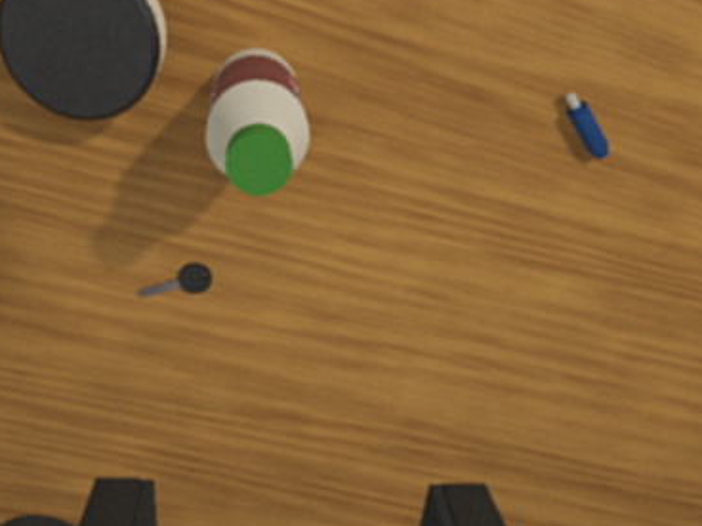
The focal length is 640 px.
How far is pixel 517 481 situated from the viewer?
0.589 meters

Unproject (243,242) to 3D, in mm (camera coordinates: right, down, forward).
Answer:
(-74, -13, 424)

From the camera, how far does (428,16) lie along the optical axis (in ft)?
1.205

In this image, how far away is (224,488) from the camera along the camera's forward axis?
0.548m

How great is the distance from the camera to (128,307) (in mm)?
437

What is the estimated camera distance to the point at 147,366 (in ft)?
1.533

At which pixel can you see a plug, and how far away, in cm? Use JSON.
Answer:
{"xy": [586, 126], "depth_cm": 40.5}

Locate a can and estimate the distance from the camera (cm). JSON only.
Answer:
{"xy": [81, 33], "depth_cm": 30.7}

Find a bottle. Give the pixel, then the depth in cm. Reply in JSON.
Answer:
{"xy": [256, 122], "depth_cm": 28.3}

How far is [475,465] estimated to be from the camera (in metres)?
0.572

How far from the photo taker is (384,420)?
1.736 feet

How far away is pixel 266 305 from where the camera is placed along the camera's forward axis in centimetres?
45.4

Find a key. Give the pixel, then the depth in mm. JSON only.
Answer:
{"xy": [184, 281], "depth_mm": 429}

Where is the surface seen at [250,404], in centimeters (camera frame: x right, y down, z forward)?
(-8.1, 11.4, 50.1)
